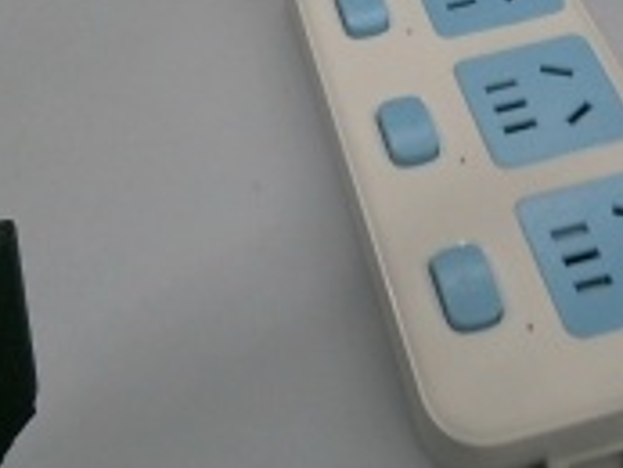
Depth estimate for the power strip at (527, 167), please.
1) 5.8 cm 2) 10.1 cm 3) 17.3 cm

3

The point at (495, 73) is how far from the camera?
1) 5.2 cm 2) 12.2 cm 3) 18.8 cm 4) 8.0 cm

3

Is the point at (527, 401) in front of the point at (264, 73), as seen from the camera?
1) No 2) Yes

2

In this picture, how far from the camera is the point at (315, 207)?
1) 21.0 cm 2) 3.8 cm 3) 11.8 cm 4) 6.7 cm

1

